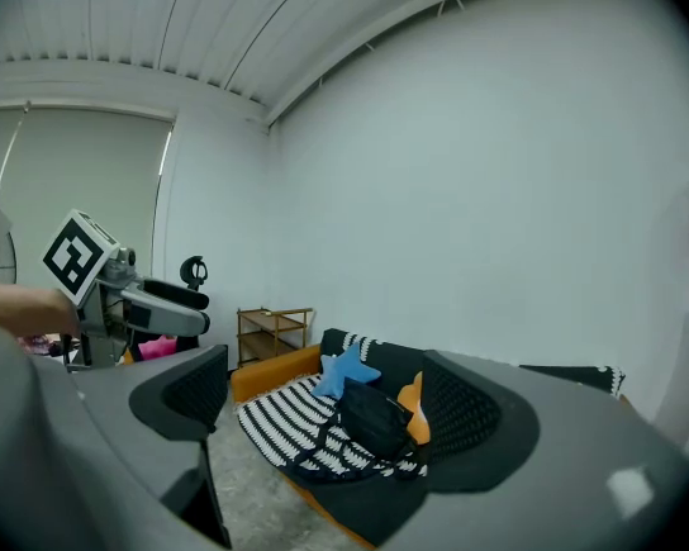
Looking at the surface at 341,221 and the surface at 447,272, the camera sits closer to the surface at 447,272.
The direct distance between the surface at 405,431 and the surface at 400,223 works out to 866 mm.
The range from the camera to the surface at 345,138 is 1112 mm.
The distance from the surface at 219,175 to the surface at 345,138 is 1128 mm.
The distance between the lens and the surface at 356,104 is 1032 mm.
